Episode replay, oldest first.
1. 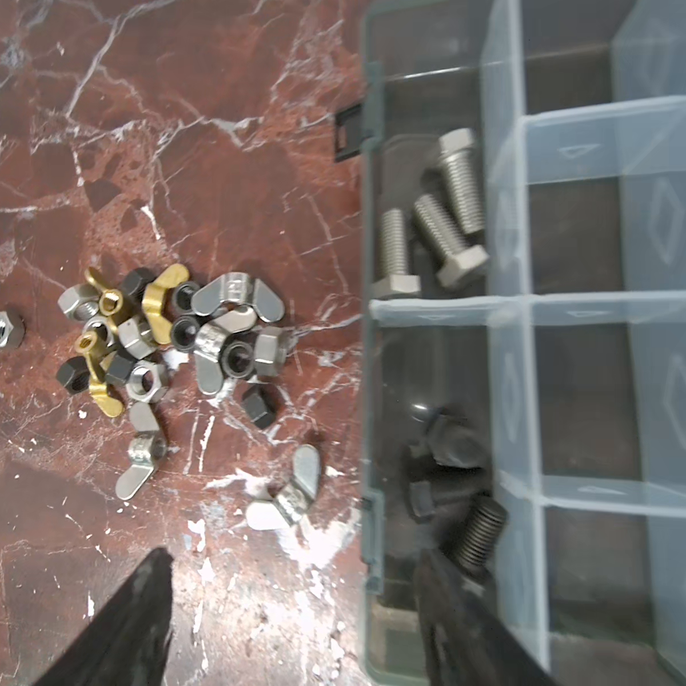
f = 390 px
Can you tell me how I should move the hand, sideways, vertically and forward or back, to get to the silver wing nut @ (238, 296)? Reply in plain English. The fingertips need to go 0.034 m to the left, 0.009 m up and 0.155 m forward.
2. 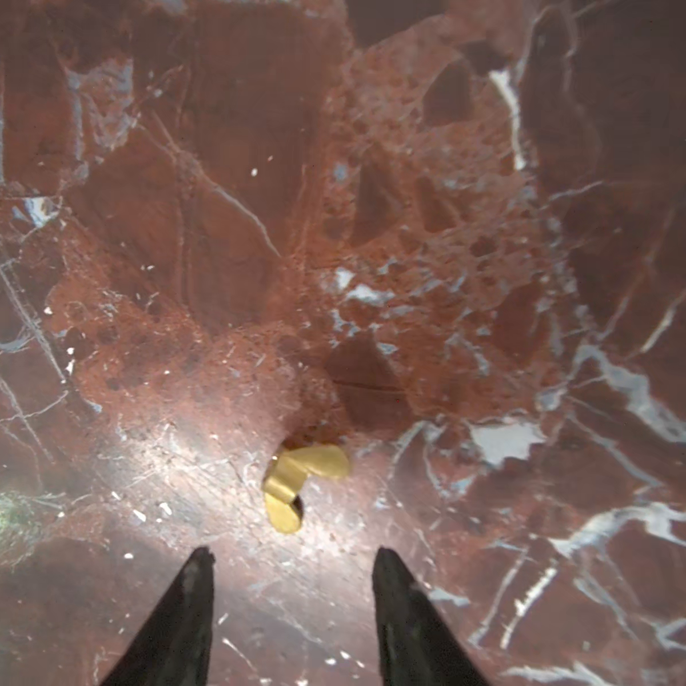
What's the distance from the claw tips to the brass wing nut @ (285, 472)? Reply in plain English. roughly 0.030 m
